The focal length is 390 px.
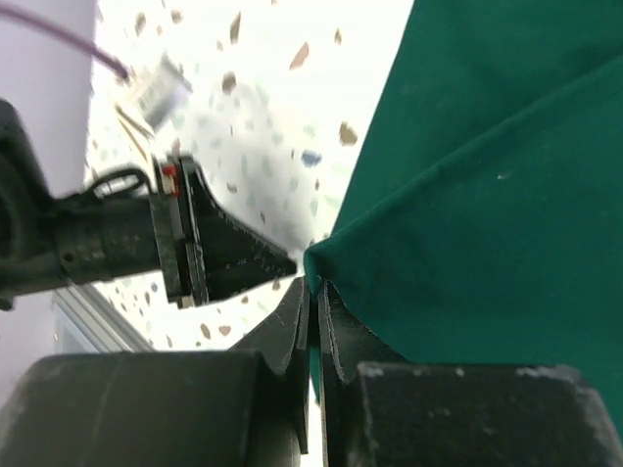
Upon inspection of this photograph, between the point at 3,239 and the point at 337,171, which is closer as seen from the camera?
the point at 3,239

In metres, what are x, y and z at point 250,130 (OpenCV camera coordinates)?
(-0.054, -0.091, 0.343)

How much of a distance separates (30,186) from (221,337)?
0.265 m

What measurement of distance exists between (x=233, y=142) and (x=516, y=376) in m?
0.351

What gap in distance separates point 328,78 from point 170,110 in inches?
4.76

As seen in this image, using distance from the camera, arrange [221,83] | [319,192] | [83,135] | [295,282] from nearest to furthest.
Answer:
[295,282], [319,192], [221,83], [83,135]

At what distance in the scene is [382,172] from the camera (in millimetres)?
260

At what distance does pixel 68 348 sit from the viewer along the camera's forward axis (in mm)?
674

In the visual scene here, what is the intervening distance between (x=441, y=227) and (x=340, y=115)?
11.8 centimetres

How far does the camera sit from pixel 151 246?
0.816ft

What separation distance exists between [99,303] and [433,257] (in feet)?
1.737

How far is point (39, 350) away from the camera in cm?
69.3

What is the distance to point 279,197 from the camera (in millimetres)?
341

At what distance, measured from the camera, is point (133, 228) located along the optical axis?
0.244 metres

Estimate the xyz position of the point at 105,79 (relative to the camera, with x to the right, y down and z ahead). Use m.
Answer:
(-0.239, -0.178, 0.449)

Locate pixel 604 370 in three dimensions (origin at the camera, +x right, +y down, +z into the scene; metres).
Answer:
(0.164, 0.076, 0.208)

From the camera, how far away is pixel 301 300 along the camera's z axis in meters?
0.115

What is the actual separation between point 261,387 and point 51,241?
0.785 ft

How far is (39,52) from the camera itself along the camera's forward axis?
449 millimetres

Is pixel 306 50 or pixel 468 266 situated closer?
pixel 468 266

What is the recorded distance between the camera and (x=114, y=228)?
24.0cm

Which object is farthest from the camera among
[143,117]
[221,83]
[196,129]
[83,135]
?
[83,135]

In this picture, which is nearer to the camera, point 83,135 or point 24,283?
point 24,283
